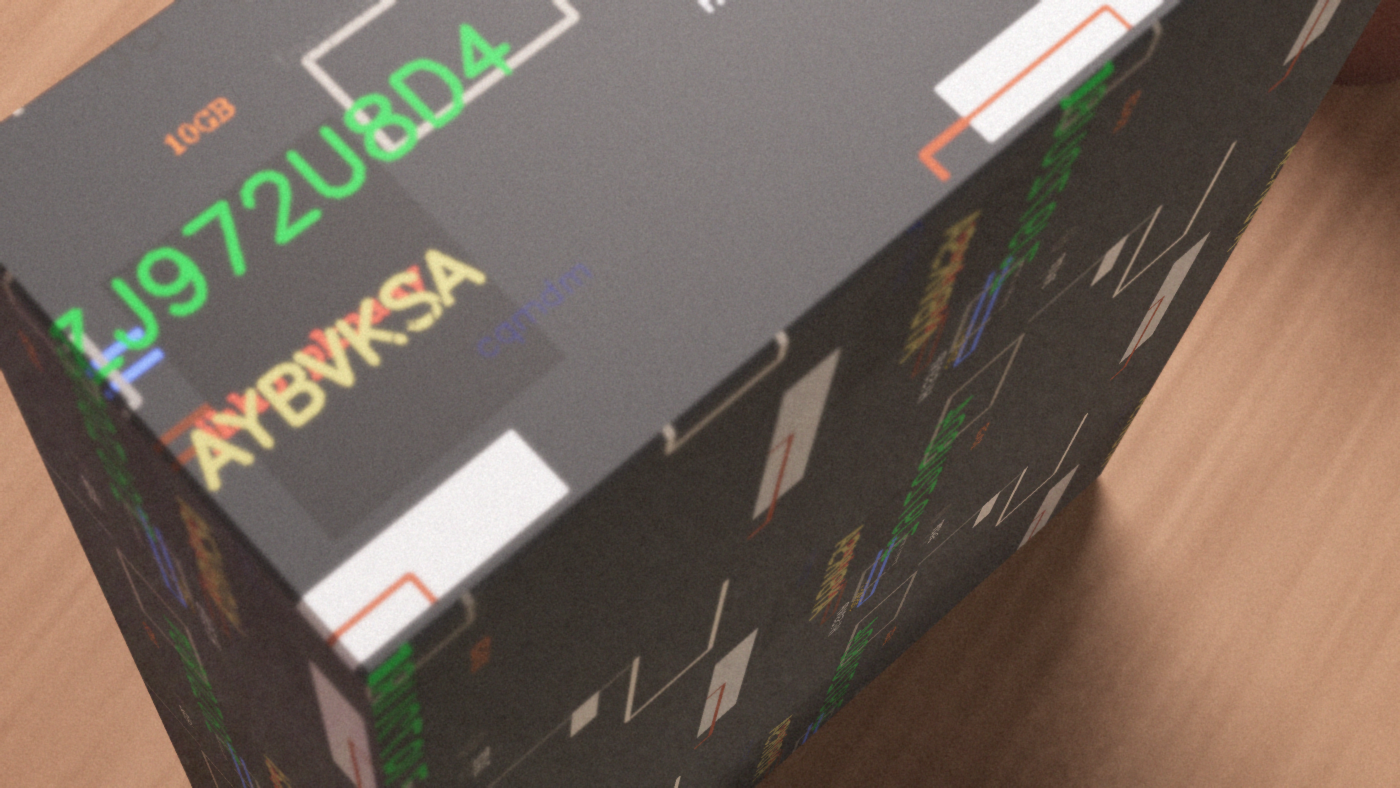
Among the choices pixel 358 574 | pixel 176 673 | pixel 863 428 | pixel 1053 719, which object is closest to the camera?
pixel 358 574

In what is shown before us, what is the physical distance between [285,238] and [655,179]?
3.3cm

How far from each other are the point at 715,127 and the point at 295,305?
0.135ft

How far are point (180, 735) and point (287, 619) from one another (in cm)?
16.1

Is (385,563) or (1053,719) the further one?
(1053,719)

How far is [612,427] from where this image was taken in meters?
0.215

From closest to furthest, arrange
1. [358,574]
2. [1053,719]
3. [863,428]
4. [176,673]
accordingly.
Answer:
[358,574] < [863,428] < [176,673] < [1053,719]

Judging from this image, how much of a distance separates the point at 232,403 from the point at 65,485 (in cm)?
7.3

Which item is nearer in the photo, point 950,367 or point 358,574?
point 358,574

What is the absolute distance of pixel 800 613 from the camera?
329 millimetres

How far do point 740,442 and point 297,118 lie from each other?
0.166 ft

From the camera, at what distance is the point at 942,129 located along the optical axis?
0.229m

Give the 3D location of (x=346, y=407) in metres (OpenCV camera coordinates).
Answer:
(-0.030, 0.001, 0.214)

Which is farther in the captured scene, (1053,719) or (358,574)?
(1053,719)

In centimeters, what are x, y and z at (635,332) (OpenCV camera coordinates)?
(-0.6, -0.5, 21.8)

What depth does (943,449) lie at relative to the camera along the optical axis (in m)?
0.316

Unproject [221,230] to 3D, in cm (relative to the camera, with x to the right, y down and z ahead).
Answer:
(-4.2, -1.4, 21.9)

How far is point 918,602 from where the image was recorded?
0.402m

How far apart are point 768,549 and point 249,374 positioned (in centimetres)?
8.4

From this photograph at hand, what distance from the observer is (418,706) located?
221 mm

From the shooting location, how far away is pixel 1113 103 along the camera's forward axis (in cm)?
24.3

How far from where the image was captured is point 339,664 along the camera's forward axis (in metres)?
0.209

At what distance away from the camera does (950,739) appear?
0.430 meters
